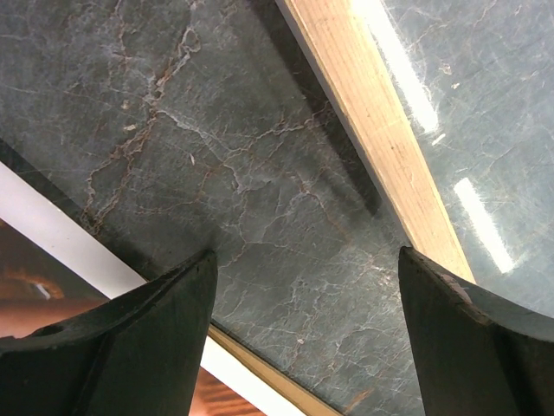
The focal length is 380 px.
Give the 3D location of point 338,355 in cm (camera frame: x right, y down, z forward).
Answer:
(3.3, 7.8, 19.5)

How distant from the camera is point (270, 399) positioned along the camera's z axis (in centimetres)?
19.6

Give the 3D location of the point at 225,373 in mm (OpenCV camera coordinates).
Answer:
(-24, 79, 180)

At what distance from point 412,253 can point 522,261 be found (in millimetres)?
90

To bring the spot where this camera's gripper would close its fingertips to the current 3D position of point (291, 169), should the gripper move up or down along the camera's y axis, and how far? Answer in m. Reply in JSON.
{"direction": "up", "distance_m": 0.033}

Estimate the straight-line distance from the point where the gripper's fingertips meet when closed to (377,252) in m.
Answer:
0.037

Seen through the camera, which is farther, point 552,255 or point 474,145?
point 552,255

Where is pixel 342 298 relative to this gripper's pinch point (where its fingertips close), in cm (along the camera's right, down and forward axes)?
(1.9, 2.4, 2.6)

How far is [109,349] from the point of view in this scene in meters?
0.072

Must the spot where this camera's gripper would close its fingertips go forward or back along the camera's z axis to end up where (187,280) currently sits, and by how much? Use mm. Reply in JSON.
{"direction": "back", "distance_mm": 34}

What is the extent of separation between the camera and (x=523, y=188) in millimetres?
155

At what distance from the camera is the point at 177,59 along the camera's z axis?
4.61 inches

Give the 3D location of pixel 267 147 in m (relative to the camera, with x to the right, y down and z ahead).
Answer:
(-0.003, -0.021, 0.134)

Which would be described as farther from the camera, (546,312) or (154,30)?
(546,312)

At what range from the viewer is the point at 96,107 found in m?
0.122

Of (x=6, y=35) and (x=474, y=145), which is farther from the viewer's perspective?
(x=474, y=145)

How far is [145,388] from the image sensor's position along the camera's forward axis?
0.287 feet

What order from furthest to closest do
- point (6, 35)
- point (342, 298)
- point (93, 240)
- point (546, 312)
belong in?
point (546, 312) → point (342, 298) → point (93, 240) → point (6, 35)

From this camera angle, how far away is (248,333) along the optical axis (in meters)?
0.179

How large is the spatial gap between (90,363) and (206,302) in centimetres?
7.0

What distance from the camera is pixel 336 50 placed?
113mm

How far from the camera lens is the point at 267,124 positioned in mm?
130

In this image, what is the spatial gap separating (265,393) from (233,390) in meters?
0.017

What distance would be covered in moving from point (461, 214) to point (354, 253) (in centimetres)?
5.1

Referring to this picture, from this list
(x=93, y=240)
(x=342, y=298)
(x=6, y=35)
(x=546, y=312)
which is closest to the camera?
(x=6, y=35)
